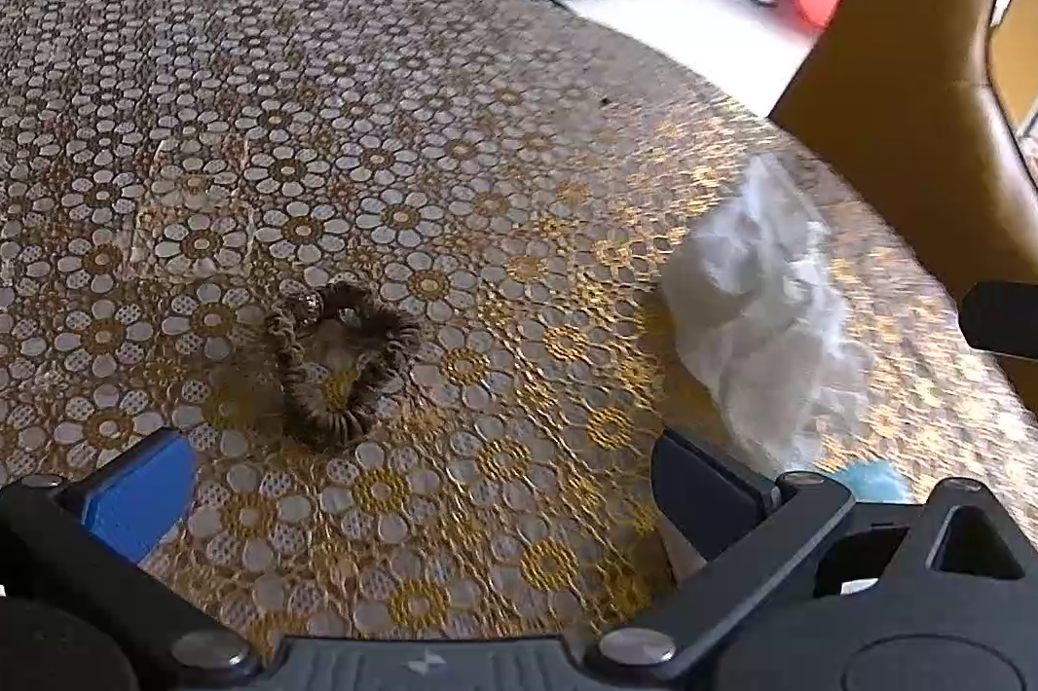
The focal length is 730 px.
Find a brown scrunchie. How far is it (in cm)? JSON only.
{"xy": [315, 421], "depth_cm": 26.5}
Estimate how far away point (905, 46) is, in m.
0.577
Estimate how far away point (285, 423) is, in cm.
27.2
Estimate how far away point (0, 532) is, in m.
0.079
